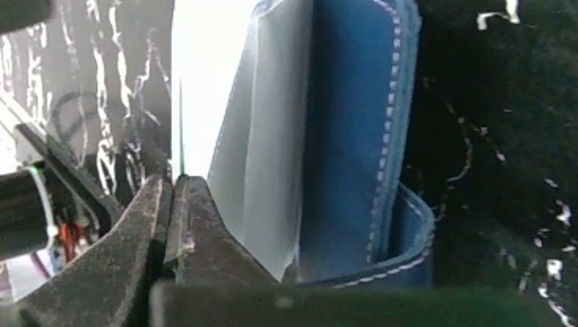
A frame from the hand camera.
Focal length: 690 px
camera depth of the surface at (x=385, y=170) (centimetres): 17
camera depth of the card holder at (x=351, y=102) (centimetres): 18
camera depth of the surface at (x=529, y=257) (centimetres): 17
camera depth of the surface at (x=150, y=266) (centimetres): 9
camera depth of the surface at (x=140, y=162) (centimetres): 35
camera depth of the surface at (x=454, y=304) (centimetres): 4
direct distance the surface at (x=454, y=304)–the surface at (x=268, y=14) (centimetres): 15
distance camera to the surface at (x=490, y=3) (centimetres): 16
